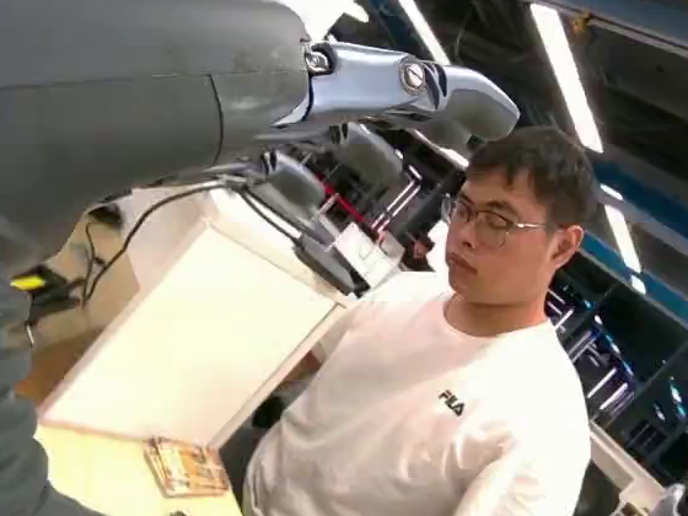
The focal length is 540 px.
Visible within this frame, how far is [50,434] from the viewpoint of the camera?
0.48 meters

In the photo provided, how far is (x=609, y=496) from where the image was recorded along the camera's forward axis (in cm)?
104.6

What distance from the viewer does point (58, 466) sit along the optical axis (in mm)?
458

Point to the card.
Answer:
(184, 466)

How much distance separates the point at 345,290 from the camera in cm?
58.2
